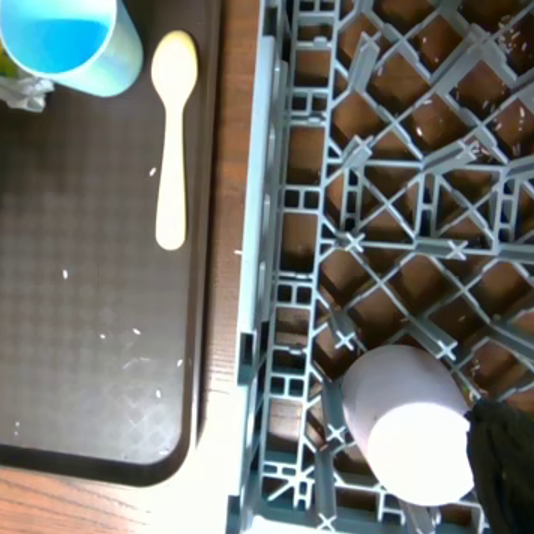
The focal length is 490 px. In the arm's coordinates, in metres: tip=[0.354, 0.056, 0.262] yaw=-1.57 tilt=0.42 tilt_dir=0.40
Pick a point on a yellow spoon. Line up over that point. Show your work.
Yellow spoon: pixel (174, 54)
Going straight down, the gripper lands at: (281, 302)
Offset right in the image ≈ -0.079 m
Offset up in the image ≈ 0.179 m
Image right, in the arm's axes = (cos(yaw), sin(yaw)) = (cos(-1.57), sin(-1.57)) = (0.001, -1.000)
Image up, in the arm's axes = (-sin(yaw), cos(yaw)) = (1.000, 0.001)
Move = offset right × image right + offset up × image up = -0.079 × (0.001, -1.000) + 0.179 × (1.000, 0.001) = (0.179, 0.079) m
New position = tip + move = (0.354, 0.056) + (0.179, 0.079) = (0.533, 0.135) m
Distance to move = √(0.179² + 0.079²) = 0.196 m
Already lined up (within 0.02 m)? 0.196 ≥ 0.02, so no
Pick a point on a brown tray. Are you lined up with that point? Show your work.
Brown tray: pixel (68, 353)
Going straight down, the gripper lands at: (281, 302)
Offset right in the image ≈ -0.171 m
Offset up in the image ≈ -0.048 m
Image right, in the arm's axes = (cos(yaw), sin(yaw)) = (cos(-1.57), sin(-1.57)) = (0.001, -1.000)
Image up, in the arm's axes = (-sin(yaw), cos(yaw)) = (1.000, 0.001)
Move = offset right × image right + offset up × image up = -0.171 × (0.001, -1.000) + (-0.048) × (1.000, 0.001) = (-0.048, 0.171) m
New position = tip + move = (0.354, 0.056) + (-0.048, 0.171) = (0.306, 0.227) m
Distance to move = √((-0.048)² + 0.171²) = 0.178 m
Lined up (within 0.02 m)? 0.178 ≥ 0.02, so no
